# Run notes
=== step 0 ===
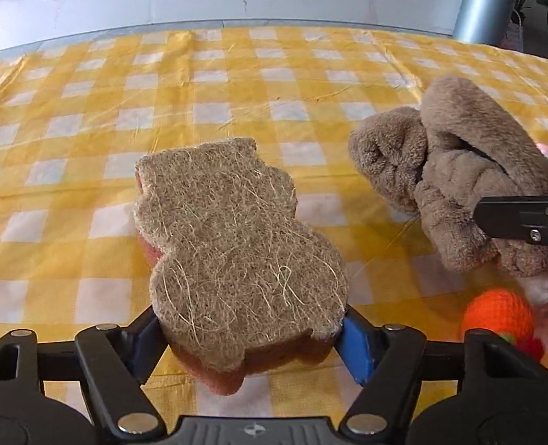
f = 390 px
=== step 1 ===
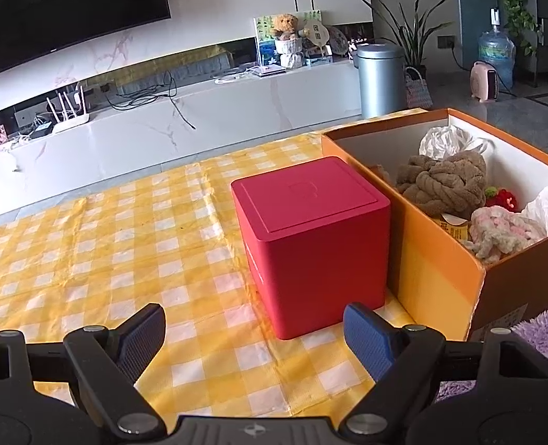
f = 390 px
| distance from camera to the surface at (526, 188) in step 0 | 13.4 centimeters. |
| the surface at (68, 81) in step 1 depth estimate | 175.2 centimeters. |
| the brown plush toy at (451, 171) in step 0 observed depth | 16.6 centimeters. |
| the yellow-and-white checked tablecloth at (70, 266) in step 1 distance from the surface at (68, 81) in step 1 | 168.1 centimeters. |
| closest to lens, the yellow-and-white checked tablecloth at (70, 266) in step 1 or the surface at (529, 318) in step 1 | The surface at (529, 318) in step 1. |
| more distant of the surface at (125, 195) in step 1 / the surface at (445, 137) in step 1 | The surface at (125, 195) in step 1. |
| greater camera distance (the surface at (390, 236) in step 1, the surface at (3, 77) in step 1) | The surface at (3, 77) in step 1. |
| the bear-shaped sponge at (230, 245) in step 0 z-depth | 14.1 centimeters. |
